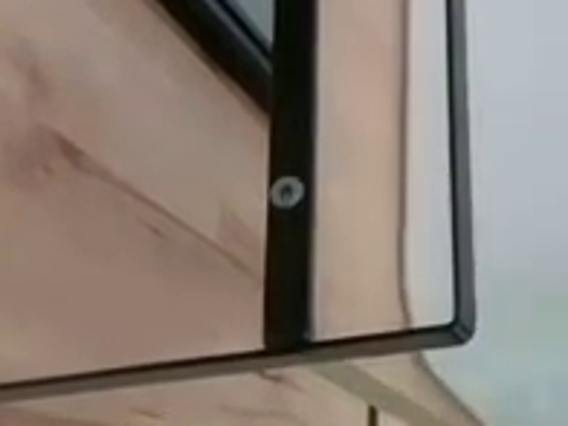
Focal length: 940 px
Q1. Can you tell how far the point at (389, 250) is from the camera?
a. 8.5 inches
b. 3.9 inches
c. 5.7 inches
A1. a.

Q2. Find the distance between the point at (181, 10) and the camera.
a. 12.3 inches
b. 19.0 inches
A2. b.

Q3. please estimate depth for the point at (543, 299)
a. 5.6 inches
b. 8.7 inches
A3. b.

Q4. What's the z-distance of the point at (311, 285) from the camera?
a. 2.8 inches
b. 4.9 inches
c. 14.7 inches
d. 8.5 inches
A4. d.

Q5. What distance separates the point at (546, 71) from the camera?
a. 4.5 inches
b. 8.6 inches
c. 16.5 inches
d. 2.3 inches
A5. b.

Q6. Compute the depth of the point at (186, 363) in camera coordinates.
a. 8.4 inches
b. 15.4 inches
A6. a.

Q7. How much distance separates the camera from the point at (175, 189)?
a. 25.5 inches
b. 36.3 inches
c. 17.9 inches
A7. c.

